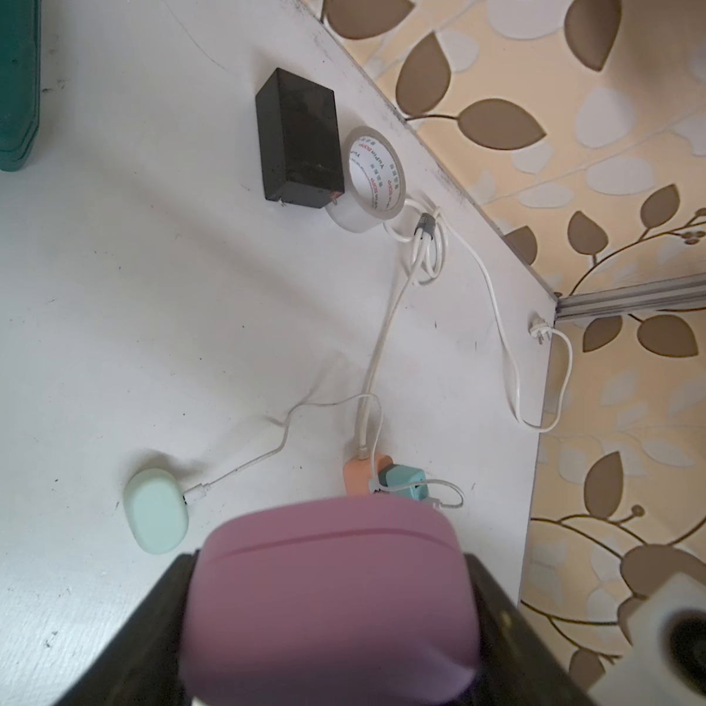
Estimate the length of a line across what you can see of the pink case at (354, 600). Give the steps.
True span ≈ 5.4 cm
Edge pixels: (187, 600), (473, 600)
Span in the image = 473 - 187 = 286 px
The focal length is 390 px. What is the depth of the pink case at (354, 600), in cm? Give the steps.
Distance from the camera = focal length × true span / span in the image = 390 × 5.4 / 286 = 7.4 cm
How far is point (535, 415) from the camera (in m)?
0.694
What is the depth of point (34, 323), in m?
0.279
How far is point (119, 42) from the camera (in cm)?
32.8
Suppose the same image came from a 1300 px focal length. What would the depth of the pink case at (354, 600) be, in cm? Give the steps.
Distance from the camera = focal length × true span / span in the image = 1300 × 5.4 / 286 = 24.5 cm
